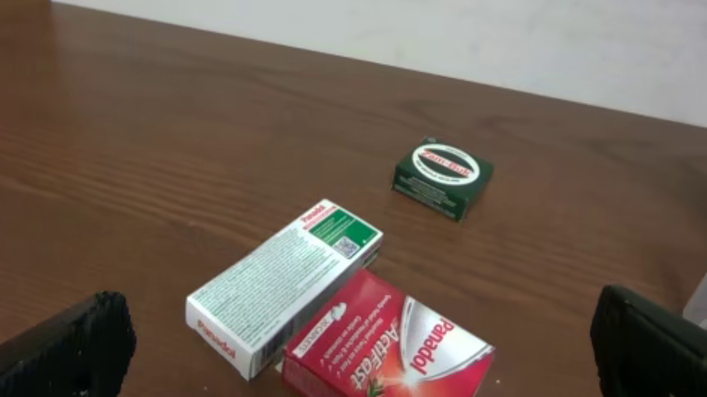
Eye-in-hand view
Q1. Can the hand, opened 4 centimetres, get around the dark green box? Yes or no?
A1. No

